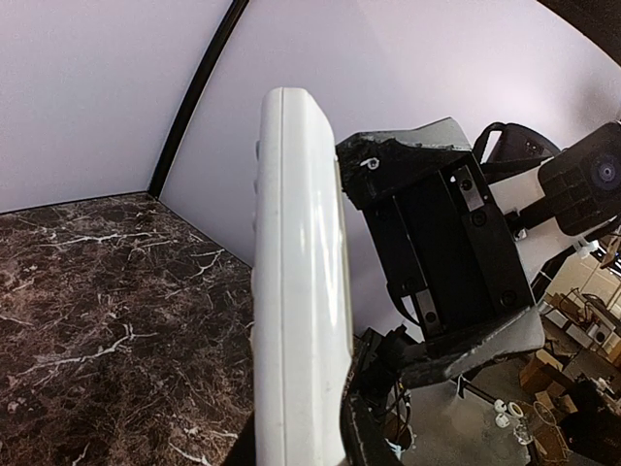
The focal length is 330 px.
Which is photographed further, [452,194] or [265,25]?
[265,25]

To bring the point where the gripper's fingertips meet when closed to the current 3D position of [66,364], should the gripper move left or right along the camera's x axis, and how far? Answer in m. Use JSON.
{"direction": "left", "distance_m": 0.304}

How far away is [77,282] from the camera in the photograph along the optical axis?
1.494 feet

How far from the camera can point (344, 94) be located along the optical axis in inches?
28.99

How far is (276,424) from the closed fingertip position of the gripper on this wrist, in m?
0.040

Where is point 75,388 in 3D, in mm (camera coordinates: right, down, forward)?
(-276, 187, 308)

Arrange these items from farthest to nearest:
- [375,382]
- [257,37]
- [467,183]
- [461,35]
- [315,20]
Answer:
[257,37] > [315,20] > [461,35] > [375,382] > [467,183]

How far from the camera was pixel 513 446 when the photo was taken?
1.908 ft

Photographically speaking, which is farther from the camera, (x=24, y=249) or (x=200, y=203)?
(x=200, y=203)

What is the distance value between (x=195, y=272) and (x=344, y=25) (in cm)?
67.4

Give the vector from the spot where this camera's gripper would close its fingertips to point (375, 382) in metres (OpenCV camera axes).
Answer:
(0.135, 0.223, 0.482)

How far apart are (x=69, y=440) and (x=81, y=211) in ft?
1.706

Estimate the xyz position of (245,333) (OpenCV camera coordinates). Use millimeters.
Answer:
(-103, 179, 580)

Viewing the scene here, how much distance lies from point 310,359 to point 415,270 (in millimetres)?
113

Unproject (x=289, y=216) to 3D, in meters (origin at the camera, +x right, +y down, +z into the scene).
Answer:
(-0.003, -0.004, 0.074)

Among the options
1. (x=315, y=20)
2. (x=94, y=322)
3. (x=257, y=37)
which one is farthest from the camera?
(x=257, y=37)

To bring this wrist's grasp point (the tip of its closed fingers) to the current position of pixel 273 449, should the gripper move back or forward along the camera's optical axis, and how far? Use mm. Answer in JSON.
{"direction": "back", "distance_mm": 37}

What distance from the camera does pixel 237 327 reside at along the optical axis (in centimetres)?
58.2

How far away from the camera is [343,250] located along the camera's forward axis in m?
0.080

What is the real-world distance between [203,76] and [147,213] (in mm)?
405

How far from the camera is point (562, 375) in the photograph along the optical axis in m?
2.551

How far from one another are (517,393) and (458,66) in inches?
130.91

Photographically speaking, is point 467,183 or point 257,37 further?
point 257,37

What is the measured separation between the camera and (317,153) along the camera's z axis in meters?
0.084

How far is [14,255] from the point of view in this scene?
0.407 meters

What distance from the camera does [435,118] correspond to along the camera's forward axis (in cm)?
68.0

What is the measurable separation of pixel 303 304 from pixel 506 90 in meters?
0.790
